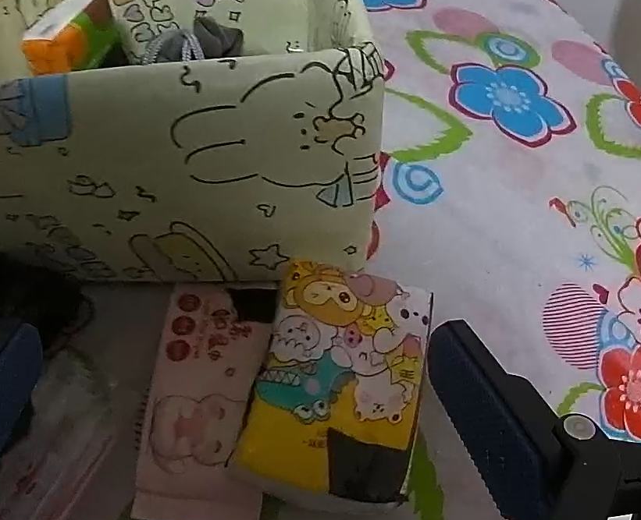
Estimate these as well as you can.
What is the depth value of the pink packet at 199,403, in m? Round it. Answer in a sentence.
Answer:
In this image, the depth of the pink packet at 199,403 is roughly 0.15 m.
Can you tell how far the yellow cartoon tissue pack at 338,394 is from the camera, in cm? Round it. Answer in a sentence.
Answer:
The depth of the yellow cartoon tissue pack at 338,394 is 13 cm.
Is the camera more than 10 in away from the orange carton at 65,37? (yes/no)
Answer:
No
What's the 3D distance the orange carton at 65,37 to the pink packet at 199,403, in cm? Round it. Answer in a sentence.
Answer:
The orange carton at 65,37 and the pink packet at 199,403 are 16 cm apart.
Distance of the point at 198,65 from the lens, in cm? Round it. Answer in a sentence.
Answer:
In camera coordinates, the point at 198,65 has a depth of 11 cm.
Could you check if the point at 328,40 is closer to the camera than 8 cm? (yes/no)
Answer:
No
